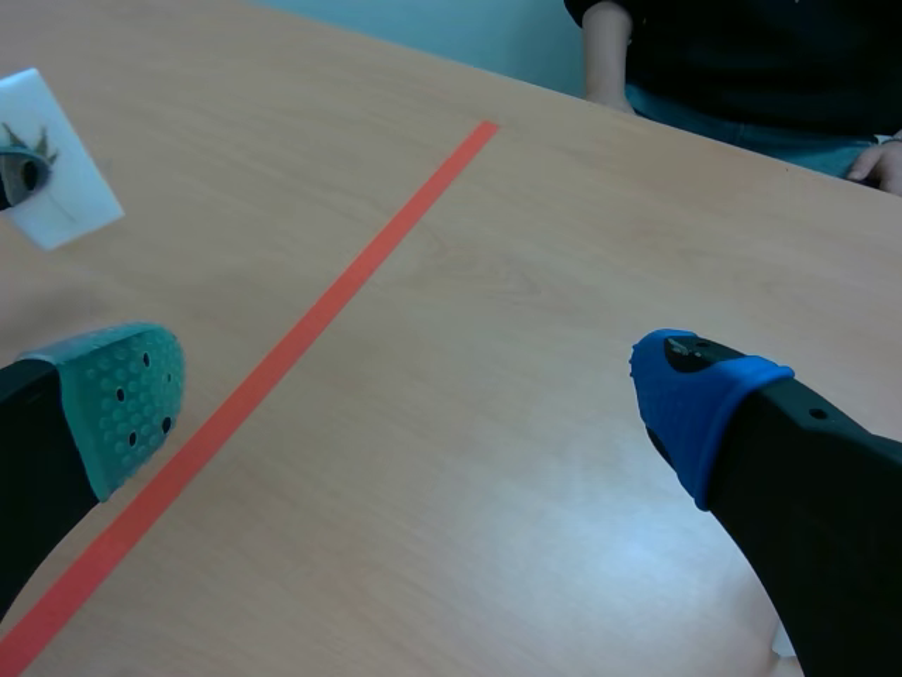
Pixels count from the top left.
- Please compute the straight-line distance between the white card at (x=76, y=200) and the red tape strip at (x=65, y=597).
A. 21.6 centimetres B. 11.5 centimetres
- A. 21.6 centimetres
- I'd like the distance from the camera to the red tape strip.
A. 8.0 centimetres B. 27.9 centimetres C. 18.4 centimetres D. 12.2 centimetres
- B. 27.9 centimetres
